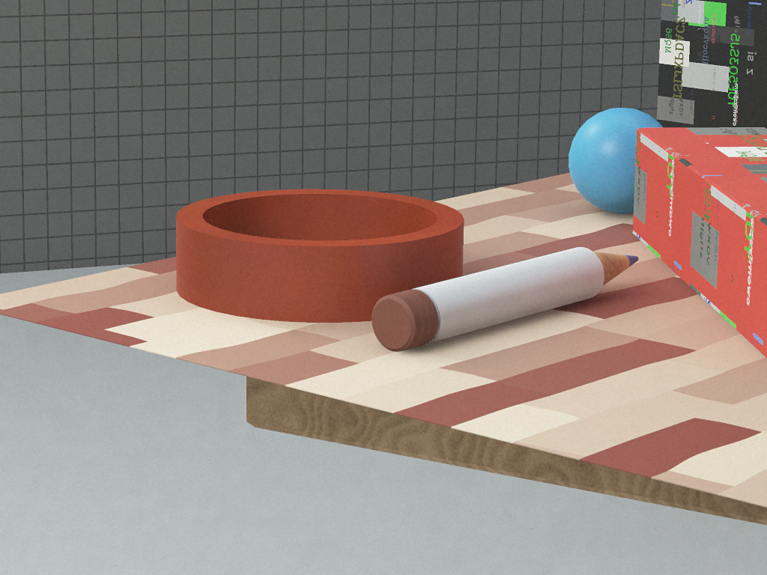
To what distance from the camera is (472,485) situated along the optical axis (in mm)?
2628

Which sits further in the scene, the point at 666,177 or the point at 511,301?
the point at 666,177

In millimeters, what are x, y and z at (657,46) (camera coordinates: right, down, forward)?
(435, -383, 3917)

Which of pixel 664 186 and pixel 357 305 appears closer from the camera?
pixel 357 305

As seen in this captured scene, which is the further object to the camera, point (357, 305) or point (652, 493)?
point (357, 305)

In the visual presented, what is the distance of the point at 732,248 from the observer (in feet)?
2.482

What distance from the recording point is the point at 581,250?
78.6 centimetres

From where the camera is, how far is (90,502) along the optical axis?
2.553 m

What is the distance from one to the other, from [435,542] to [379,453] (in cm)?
30.5

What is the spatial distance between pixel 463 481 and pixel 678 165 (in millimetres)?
1835

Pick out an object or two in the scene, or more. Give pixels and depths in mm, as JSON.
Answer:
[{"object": "marker", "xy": [493, 296], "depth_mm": 744}]

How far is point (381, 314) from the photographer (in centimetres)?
72.3

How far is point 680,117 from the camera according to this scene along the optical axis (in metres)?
1.046

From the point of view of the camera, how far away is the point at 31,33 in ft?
11.550

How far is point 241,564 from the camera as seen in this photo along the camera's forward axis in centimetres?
237.2

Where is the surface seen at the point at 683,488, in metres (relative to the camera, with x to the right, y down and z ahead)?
(0.082, 0.055, 0.676)

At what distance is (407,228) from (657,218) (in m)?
0.092

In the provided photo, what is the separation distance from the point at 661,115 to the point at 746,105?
0.142 ft
